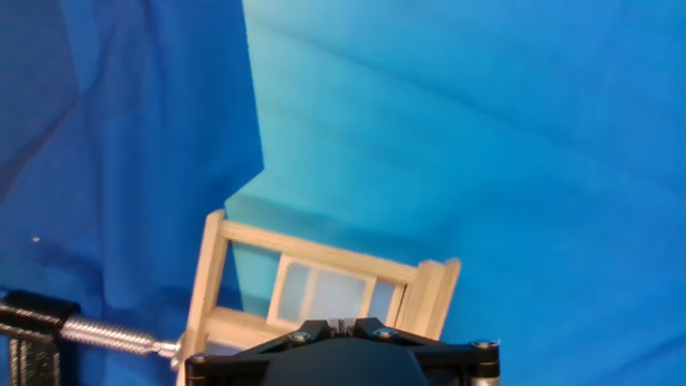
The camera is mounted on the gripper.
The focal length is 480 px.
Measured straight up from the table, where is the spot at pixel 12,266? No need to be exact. It's 0in up.
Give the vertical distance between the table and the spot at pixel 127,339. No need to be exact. It's 1in up.
